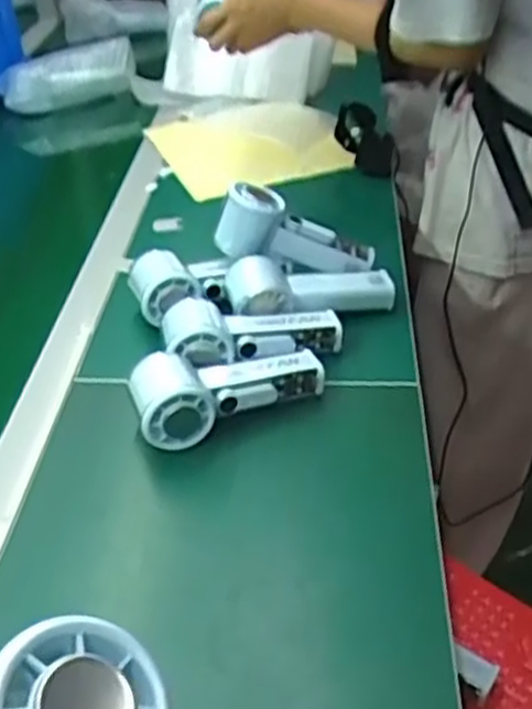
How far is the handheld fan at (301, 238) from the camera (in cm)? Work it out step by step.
Edges: (220, 216), (374, 252)
Actual size ≈ 15.1 cm
Size in pixels = √((374 − 220)² + (252 − 216)²) = 158 px
Focal length ≈ 810 px
Distance from the camera = focal length × actual size ÷ size in pixels = 810 × 15.1 ÷ 158 = 77.4 cm
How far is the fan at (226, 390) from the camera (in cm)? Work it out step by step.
Edges: (128, 390), (325, 385)
Actual size ≈ 15.7 cm
Size in pixels = √((325 − 128)² + (390 − 385)²) = 197 px
Distance from the camera = focal length × actual size ÷ size in pixels = 810 × 15.7 ÷ 197 = 64.6 cm
